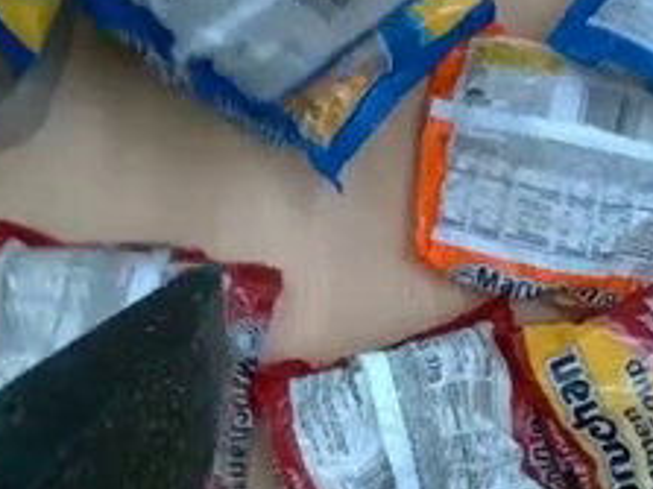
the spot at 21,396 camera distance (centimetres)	7.4
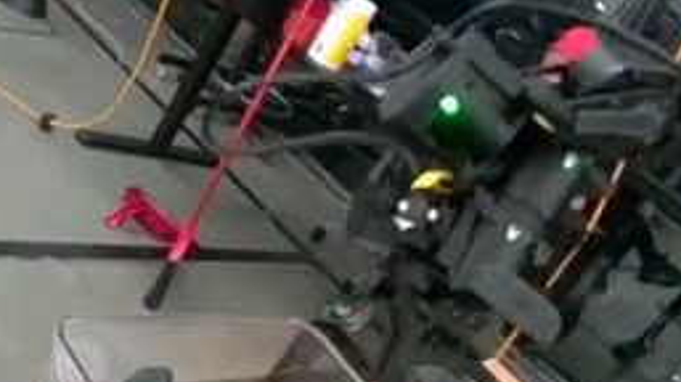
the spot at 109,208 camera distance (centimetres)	257.9
